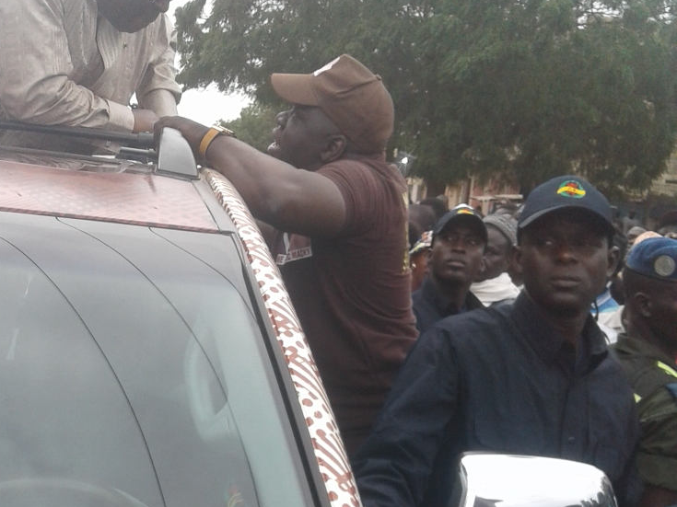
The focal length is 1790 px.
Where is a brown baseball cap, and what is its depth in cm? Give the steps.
Location: (345, 99)
Endpoints: (274, 74), (391, 126)
Size in pixels = √((391 - 274)² + (126 - 74)²) = 128 px
Real size ≈ 28.2 cm
Depth = focal length · real size / size in pixels = 1790 · 28.2 / 128 = 394.4 cm
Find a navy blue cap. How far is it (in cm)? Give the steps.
Location: (566, 201)
Endpoints: (524, 201), (608, 203)
Size in pixels = √((608 - 524)² + (203 - 201)²) = 84 px
Real size ≈ 17.8 cm
Depth = focal length · real size / size in pixels = 1790 · 17.8 / 84 = 379.3 cm
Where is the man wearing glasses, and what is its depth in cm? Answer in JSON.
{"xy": [51, 25], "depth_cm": 363.3}
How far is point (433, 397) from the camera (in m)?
3.65
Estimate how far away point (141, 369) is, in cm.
267.4
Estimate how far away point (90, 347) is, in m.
2.67
